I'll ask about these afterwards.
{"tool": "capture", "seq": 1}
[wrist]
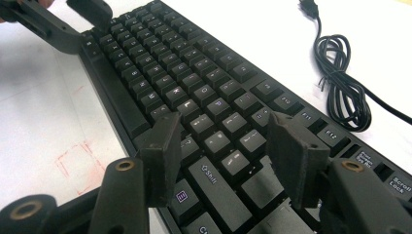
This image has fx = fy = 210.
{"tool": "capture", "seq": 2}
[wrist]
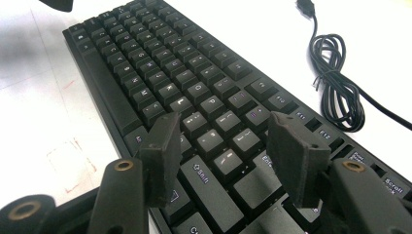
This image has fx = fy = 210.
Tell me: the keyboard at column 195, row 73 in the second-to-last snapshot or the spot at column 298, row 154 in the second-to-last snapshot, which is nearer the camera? the spot at column 298, row 154 in the second-to-last snapshot
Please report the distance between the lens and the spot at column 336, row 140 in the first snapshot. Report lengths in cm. 13.2 centimeters
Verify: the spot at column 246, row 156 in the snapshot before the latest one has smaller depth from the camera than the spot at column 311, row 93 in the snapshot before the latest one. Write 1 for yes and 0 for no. 1
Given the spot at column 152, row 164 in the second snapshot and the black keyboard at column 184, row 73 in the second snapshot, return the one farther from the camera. the black keyboard at column 184, row 73 in the second snapshot
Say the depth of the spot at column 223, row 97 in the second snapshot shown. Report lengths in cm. 16.2 centimeters
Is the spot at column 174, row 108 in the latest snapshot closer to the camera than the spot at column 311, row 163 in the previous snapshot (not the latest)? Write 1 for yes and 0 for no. 0
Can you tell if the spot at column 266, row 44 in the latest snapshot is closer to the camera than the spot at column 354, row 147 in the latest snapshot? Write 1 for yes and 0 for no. 0
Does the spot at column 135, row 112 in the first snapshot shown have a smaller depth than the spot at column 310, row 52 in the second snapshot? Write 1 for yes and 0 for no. 1
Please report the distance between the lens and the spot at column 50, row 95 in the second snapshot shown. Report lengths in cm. 20.8 centimeters
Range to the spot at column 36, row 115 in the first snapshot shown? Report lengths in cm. 20.4 centimeters
